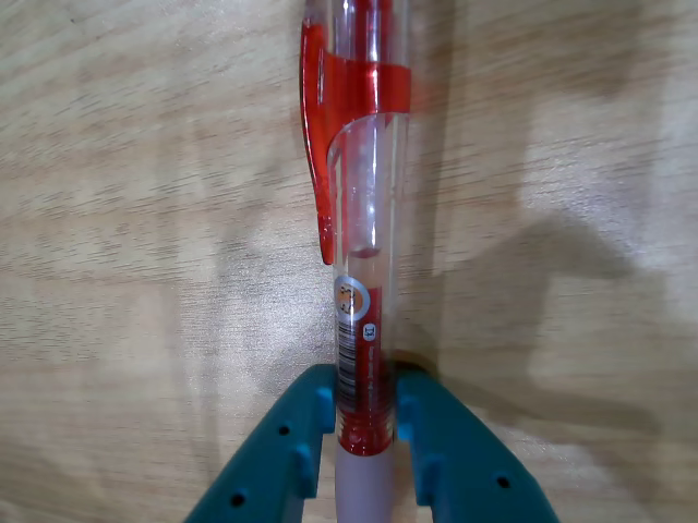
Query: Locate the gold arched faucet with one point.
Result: I can't find the gold arched faucet in this picture.
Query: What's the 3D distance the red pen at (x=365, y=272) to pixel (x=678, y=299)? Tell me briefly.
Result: Roughly 8.8 centimetres.
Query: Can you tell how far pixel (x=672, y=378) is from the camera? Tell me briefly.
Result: Roughly 11.1 centimetres from the viewpoint.
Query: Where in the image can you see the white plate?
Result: I can't answer that: there isn't a white plate in the photo.
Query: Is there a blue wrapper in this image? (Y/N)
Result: N
